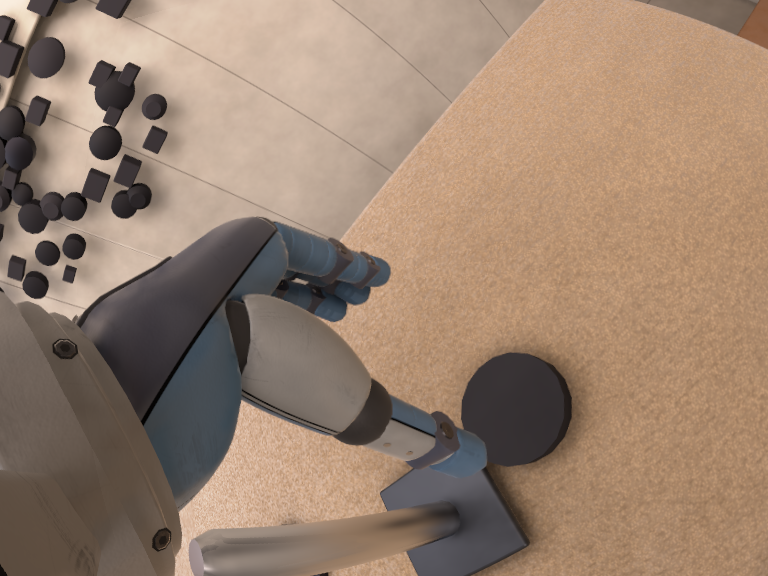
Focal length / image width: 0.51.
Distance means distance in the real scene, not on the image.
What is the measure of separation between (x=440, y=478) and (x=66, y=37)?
3.662ft

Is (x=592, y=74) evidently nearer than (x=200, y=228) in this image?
Yes

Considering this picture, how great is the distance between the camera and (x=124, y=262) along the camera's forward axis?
1029 millimetres

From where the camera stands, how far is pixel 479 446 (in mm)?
117

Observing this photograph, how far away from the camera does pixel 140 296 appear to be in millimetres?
63

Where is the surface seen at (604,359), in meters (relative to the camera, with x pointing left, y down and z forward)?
(-0.146, 0.047, 0.228)

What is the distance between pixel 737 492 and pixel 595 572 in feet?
0.34

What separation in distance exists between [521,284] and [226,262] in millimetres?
249

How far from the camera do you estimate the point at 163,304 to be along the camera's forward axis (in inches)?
2.53

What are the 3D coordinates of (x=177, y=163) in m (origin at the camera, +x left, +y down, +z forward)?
(0.559, -0.337, 0.921)

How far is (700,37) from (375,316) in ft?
1.37

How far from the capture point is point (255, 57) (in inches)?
32.49

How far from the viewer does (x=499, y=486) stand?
25.1cm

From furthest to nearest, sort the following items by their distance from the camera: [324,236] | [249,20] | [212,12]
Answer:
1. [324,236]
2. [249,20]
3. [212,12]

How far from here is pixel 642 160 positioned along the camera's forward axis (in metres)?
0.24

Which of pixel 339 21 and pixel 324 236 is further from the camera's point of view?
pixel 324 236

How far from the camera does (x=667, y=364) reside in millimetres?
197

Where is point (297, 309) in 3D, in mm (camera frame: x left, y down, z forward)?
(19, 5, 86)

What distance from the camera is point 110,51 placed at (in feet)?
2.13

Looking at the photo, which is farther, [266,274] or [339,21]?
[339,21]

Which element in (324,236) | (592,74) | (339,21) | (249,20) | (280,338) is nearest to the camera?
(280,338)

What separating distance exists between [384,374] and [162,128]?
0.89 m

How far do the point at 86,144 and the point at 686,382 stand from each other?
119.8 centimetres
